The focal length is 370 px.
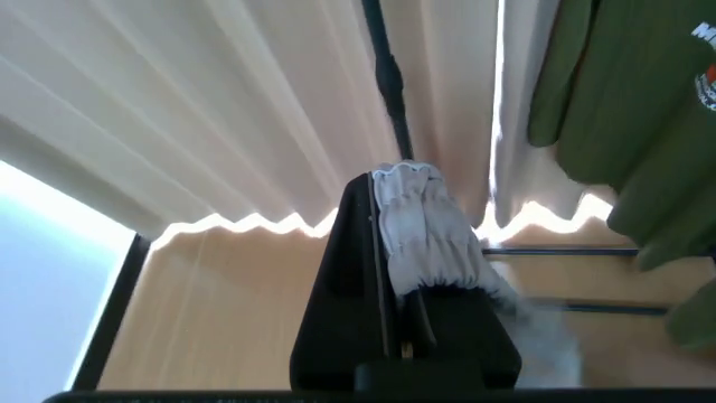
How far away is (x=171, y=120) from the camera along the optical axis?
2.945 feet

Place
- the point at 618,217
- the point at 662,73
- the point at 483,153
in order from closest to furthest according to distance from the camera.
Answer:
1. the point at 662,73
2. the point at 618,217
3. the point at 483,153

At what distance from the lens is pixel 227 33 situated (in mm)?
670

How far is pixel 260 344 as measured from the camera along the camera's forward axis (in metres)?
1.238

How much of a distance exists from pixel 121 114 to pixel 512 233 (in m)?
1.148

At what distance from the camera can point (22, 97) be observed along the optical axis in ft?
2.877

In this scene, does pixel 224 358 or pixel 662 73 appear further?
pixel 224 358

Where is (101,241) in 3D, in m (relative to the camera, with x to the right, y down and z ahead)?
(-0.990, 0.168, 1.424)

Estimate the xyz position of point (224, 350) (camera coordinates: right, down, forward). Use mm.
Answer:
(-452, 530, 1267)

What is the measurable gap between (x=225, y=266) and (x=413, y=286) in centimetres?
146.7

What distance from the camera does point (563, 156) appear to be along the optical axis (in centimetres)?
74.3

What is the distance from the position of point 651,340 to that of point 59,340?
1867mm

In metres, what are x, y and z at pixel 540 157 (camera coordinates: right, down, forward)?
(0.461, -0.102, 0.904)

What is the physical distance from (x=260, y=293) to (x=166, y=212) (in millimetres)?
513

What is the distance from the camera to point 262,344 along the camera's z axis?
1235mm

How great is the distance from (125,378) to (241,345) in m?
0.485

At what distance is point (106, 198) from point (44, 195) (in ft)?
0.594

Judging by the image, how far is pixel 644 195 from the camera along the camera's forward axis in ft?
1.926

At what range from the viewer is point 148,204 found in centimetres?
139.4

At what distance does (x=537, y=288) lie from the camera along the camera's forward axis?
106.2 centimetres

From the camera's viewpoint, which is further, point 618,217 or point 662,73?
point 618,217

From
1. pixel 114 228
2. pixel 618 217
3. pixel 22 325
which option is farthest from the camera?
pixel 114 228
